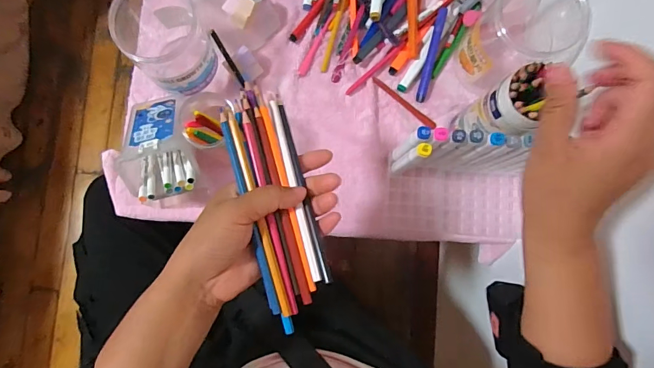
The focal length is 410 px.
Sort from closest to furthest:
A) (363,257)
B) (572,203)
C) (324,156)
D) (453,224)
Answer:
(572,203), (324,156), (453,224), (363,257)

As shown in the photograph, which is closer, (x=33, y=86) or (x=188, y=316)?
(x=188, y=316)

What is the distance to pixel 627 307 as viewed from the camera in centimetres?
38.8

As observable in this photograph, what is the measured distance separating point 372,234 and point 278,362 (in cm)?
21.6

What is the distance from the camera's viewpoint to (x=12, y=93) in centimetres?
101.6

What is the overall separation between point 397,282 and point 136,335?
2.843 feet

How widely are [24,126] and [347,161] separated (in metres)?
1.001

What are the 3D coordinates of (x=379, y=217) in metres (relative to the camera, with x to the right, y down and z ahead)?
(0.070, 0.047, 0.567)

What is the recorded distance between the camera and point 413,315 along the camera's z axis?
108.8cm

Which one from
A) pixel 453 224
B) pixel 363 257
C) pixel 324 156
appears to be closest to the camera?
pixel 324 156

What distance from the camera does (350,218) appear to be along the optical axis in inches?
22.02

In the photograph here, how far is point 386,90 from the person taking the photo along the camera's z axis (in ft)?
1.985

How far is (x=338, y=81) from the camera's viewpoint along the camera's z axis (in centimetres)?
60.1

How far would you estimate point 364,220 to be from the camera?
0.563 m

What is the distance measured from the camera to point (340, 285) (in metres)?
1.026

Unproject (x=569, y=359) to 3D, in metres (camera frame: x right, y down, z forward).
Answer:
(0.184, 0.135, 0.325)

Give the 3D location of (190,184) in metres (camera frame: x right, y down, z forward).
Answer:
(-0.165, 0.001, 0.478)

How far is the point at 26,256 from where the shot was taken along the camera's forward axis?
41.15 inches

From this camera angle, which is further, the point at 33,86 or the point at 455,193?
the point at 33,86

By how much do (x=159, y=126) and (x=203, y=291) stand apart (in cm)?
26.8

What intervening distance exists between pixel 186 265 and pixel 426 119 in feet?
1.383

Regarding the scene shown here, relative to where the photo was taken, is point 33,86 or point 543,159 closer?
point 543,159

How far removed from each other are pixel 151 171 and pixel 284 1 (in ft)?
1.053
